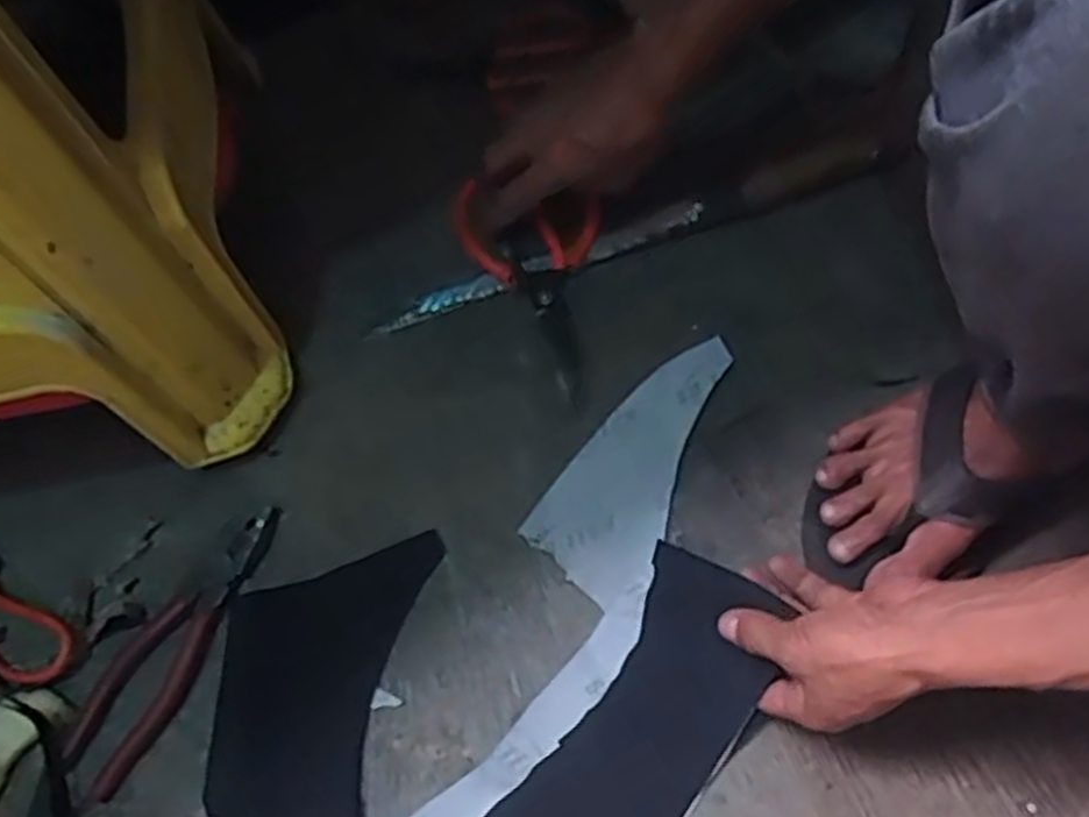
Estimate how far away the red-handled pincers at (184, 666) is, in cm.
55.7
